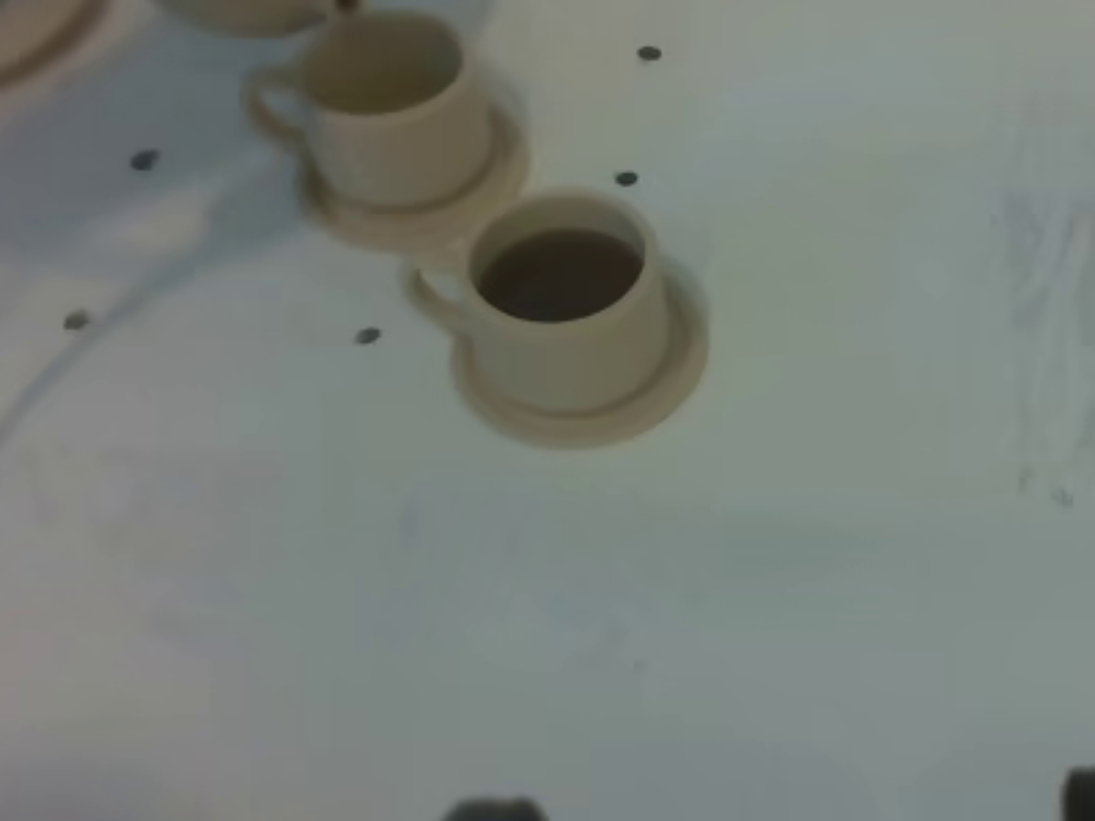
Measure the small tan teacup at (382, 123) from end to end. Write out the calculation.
True size ≈ 6.2 cm
Opposite edges: (327, 31), (432, 205)
Apparent size = √((432 - 327)² + (205 - 31)²) = 203 px
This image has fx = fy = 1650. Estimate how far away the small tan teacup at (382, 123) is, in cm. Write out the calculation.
Distance = focal length × true size / apparent size = 1650 × 6.2 / 203 = 50.4 cm
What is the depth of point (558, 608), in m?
0.445
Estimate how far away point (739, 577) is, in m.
0.447
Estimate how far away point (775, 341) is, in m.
0.502
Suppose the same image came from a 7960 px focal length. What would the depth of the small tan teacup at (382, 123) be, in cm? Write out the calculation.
Distance = focal length × true size / apparent size = 7960 × 6.2 / 203 = 243.1 cm
